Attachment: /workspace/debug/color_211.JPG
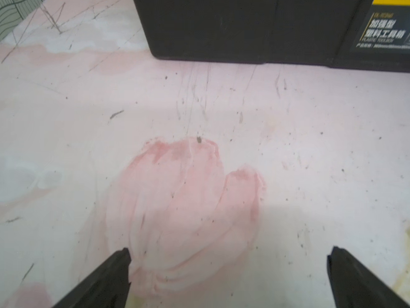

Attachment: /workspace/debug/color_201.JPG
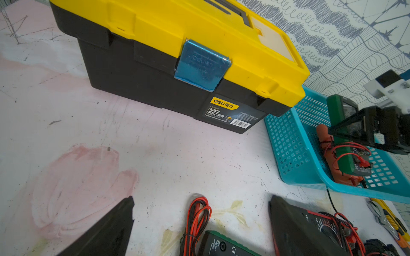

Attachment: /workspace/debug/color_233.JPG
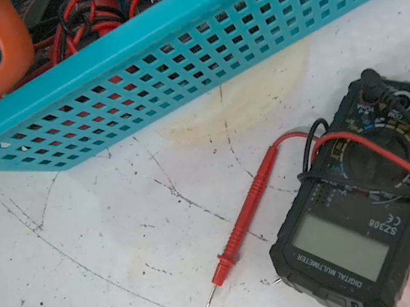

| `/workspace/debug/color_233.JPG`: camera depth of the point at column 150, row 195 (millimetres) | 288 |
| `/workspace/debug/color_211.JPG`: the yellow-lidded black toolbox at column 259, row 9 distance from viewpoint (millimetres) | 176 |
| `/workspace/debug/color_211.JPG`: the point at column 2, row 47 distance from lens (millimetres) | 278 |
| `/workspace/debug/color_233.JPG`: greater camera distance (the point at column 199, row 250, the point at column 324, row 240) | point at column 199, row 250 |
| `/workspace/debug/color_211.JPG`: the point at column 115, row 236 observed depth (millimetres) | 149 |
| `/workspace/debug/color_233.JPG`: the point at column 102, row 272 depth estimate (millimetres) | 287 |
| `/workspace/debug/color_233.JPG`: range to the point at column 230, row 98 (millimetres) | 284 |
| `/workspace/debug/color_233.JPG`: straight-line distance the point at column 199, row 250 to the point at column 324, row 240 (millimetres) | 100 |
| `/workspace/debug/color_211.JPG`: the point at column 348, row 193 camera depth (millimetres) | 145 |
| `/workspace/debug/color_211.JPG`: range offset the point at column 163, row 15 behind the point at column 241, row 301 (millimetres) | 73 |
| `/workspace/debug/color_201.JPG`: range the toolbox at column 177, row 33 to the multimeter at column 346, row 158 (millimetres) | 420 |
